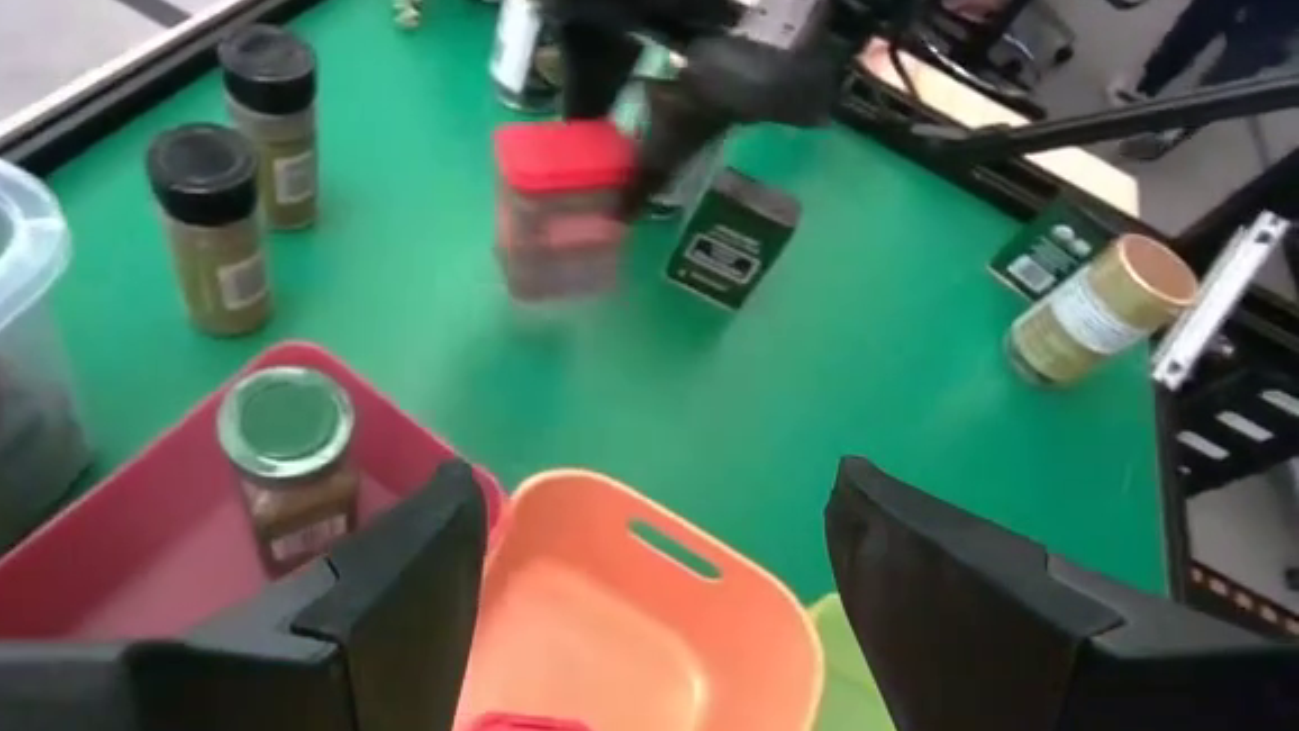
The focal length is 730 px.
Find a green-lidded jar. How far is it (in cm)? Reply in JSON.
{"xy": [288, 410], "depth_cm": 25.5}
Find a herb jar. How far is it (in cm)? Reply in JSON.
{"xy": [567, 160], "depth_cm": 34.0}
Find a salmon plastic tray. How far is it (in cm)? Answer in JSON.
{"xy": [142, 558], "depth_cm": 31.0}
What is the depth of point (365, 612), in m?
0.062
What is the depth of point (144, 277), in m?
0.390
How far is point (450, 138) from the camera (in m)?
0.513
